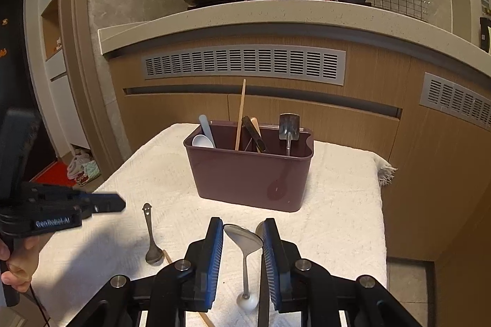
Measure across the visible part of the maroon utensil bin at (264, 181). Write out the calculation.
Actual size ≈ 17.8 cm
Edges: (188, 158), (308, 171)
Apparent size = √((308 − 188)² + (171 − 158)²) = 121 px
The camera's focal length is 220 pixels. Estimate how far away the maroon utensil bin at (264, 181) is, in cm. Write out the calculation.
Depth = focal length × actual size / apparent size = 220 × 17.8 / 121 = 32.4 cm
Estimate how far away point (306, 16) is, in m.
0.34
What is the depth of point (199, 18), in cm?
42.1
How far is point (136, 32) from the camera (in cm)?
49.9
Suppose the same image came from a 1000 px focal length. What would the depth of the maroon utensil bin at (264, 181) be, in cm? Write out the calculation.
Depth = focal length × actual size / apparent size = 1000 × 17.8 / 121 = 147.1 cm
